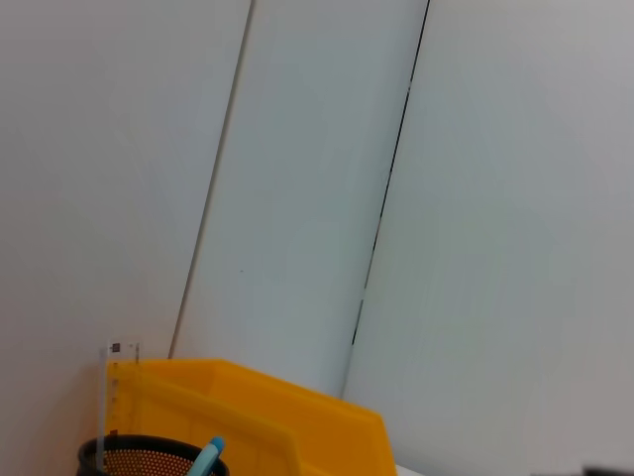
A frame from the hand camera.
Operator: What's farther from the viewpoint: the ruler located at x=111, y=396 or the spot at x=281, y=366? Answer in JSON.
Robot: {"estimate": "spot at x=281, y=366"}
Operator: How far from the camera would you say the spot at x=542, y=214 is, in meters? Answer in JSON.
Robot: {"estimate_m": 0.78}
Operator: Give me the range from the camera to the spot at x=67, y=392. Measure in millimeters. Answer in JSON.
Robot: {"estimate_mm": 469}
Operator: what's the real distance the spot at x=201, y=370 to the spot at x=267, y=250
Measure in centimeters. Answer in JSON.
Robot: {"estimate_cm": 15}
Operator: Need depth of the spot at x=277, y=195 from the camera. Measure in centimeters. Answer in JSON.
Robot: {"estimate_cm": 66}
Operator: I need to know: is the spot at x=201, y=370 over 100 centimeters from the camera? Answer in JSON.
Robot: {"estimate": false}
